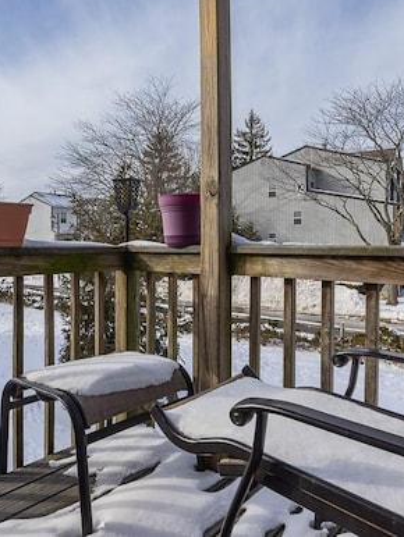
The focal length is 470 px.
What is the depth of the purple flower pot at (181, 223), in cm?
204.5
